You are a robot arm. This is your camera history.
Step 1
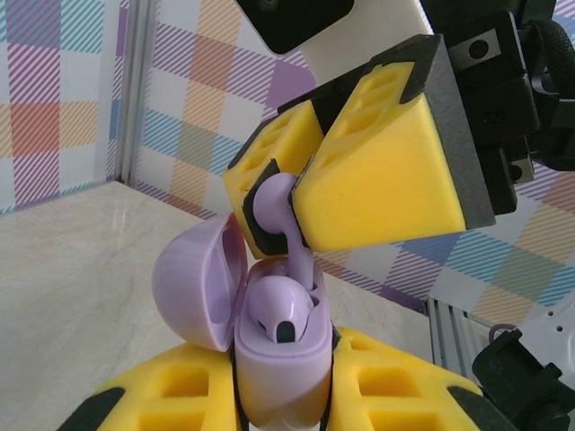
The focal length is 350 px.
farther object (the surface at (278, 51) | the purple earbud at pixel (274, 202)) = surface at (278, 51)
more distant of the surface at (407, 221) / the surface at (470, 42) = surface at (470, 42)
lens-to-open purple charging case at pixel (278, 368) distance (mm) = 62
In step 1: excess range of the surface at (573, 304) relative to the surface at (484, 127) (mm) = 221
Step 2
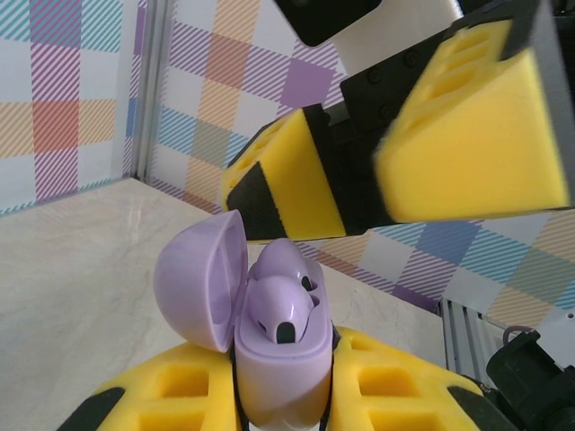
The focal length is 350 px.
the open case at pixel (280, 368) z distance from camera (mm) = 63
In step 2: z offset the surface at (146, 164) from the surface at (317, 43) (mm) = 695
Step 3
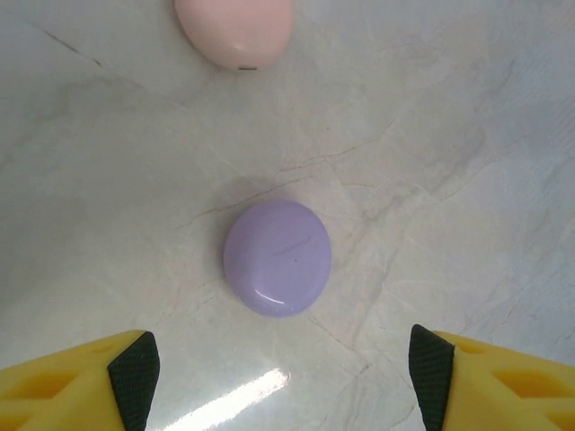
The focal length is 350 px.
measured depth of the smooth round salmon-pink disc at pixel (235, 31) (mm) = 132
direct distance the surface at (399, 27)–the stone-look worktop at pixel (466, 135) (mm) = 96
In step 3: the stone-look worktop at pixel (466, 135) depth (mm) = 260
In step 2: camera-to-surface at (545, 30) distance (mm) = 80
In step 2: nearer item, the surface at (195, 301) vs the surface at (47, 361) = surface at (195, 301)
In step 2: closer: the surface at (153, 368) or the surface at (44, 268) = surface at (153, 368)
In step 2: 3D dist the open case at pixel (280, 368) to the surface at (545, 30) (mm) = 95
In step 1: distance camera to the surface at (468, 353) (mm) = 583
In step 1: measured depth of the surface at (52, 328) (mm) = 404
